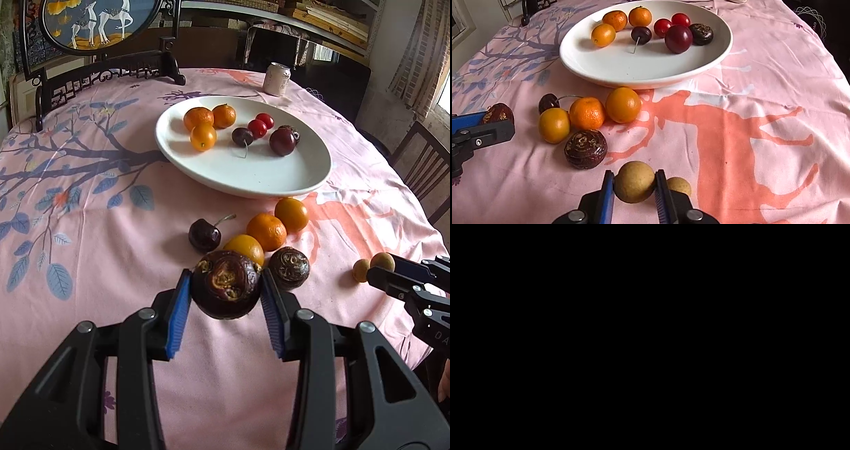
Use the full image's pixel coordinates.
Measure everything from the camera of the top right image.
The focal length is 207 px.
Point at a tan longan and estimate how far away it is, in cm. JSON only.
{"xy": [634, 187], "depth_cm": 10.7}
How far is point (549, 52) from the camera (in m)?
0.34
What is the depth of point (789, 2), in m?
1.63
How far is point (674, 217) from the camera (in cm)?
7.6
